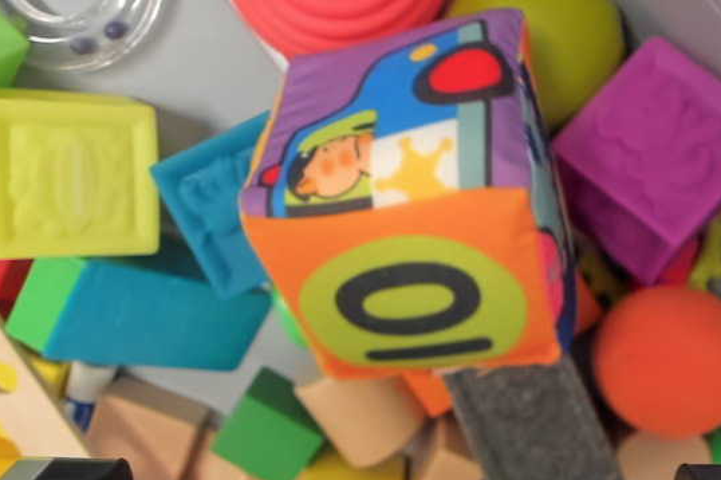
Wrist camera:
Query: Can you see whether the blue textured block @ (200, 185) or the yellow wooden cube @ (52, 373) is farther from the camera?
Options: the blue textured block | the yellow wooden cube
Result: the yellow wooden cube
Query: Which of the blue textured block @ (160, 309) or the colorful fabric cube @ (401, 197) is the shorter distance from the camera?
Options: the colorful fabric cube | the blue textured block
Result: the colorful fabric cube
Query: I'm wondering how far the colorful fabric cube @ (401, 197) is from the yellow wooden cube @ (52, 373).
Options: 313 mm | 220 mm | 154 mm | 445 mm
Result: 220 mm
